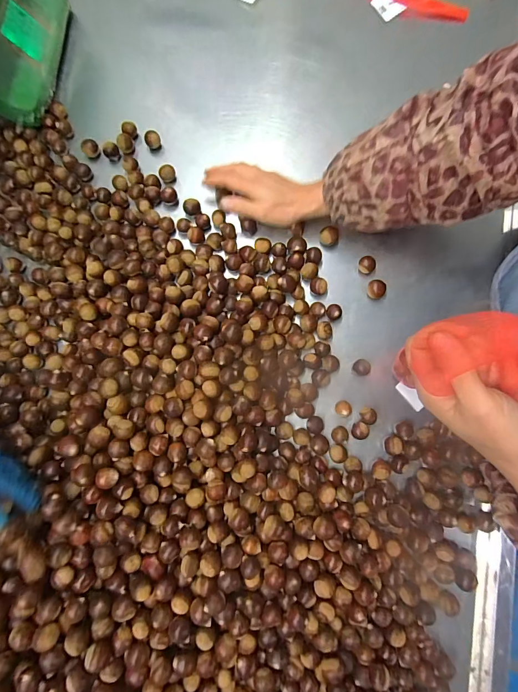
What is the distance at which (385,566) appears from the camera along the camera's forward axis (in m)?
0.395

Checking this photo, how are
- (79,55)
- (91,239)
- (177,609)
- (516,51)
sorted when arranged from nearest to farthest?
1. (516,51)
2. (177,609)
3. (91,239)
4. (79,55)

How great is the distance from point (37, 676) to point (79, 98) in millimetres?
714

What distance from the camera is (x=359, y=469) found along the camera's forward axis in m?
0.415

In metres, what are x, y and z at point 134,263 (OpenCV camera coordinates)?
(-0.162, -0.107, 0.451)

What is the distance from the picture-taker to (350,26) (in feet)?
1.737

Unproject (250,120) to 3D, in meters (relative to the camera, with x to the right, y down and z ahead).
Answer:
(-0.012, -0.332, 0.510)

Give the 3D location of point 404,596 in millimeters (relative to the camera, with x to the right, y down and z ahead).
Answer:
(165, 284, 394)

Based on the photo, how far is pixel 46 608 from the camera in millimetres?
335

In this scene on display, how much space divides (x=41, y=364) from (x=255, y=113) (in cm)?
46.6

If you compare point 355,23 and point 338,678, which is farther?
point 355,23

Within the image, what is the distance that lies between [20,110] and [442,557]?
78.8cm

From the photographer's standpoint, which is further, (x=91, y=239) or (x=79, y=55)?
(x=79, y=55)

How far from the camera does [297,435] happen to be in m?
0.426

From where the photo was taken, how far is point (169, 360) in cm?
40.8

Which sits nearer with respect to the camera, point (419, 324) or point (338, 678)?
point (338, 678)

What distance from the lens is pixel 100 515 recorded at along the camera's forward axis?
0.366 metres

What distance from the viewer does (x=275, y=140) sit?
0.505 m

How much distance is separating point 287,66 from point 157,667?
0.774 meters

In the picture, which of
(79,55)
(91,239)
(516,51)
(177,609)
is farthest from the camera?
(79,55)

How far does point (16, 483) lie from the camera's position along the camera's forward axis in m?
0.357

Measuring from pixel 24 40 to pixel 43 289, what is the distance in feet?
1.146

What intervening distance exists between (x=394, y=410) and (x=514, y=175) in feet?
0.908
